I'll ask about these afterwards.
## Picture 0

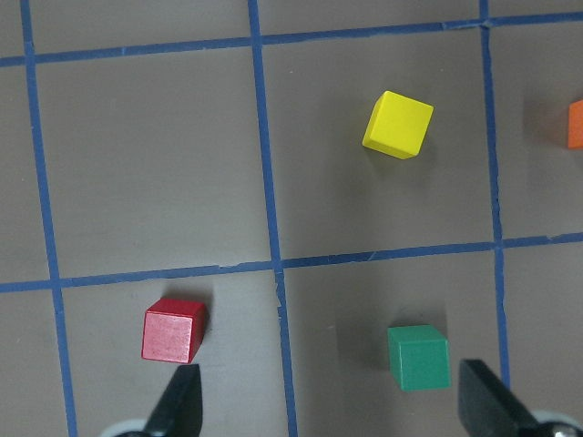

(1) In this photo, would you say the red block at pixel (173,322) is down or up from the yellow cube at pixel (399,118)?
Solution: down
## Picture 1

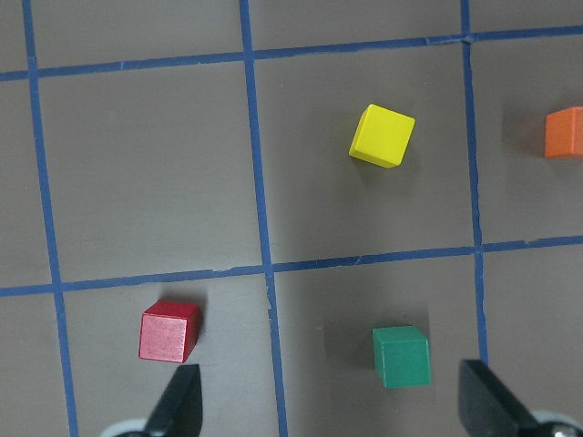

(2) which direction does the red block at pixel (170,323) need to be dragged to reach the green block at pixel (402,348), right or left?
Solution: right
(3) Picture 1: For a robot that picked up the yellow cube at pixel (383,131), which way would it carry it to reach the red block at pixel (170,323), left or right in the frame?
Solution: left
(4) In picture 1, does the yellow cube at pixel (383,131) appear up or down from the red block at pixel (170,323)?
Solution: up
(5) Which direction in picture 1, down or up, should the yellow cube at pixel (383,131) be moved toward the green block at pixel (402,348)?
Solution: down
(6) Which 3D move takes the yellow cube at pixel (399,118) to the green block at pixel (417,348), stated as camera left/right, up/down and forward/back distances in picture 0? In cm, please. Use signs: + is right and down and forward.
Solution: (2.0, 22.1, 1.0)
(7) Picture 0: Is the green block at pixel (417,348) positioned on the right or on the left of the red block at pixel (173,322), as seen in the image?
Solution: right
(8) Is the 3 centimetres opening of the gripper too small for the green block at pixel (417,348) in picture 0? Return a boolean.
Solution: true
